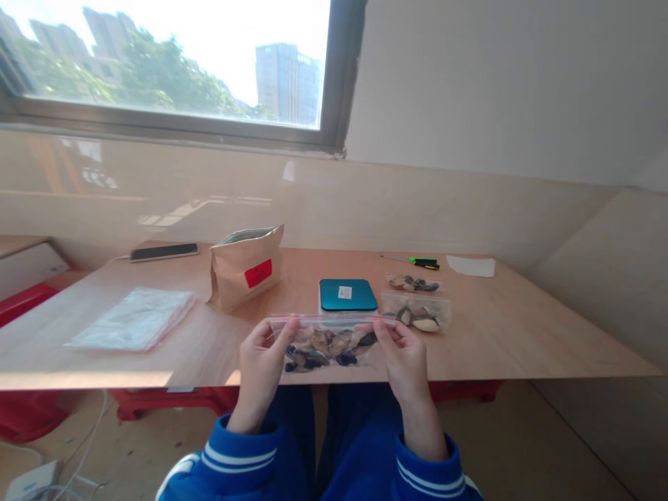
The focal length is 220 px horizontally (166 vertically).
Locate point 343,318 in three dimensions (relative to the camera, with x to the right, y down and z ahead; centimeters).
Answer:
(1.2, 12.5, 30.4)

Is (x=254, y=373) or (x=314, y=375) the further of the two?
(x=314, y=375)

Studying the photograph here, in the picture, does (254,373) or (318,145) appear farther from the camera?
(318,145)

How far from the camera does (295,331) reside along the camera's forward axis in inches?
10.88

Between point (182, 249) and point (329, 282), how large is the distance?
470 millimetres

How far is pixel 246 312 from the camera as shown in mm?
479

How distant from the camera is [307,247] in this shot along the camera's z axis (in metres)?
0.781

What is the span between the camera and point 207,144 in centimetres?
56.1

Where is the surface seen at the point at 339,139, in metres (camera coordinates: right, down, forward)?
(0.014, -0.371, 0.563)

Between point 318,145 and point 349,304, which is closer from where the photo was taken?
point 349,304

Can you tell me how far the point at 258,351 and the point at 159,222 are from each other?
2802 mm

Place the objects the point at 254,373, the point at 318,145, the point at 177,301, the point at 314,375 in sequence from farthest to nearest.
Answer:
the point at 318,145
the point at 177,301
the point at 314,375
the point at 254,373

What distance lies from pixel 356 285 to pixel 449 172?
518mm

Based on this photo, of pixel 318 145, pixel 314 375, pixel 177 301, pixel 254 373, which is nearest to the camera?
pixel 254 373

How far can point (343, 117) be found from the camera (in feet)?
1.757

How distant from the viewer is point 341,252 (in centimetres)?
77.8

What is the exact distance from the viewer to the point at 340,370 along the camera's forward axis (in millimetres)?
361

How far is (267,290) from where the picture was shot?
55.5 centimetres

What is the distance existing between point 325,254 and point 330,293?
0.267 meters

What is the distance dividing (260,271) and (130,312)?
10.36 inches

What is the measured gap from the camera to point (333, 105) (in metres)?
0.524

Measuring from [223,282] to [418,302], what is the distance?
43.1cm

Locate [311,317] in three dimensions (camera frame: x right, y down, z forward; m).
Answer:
(-0.030, 0.120, 0.296)
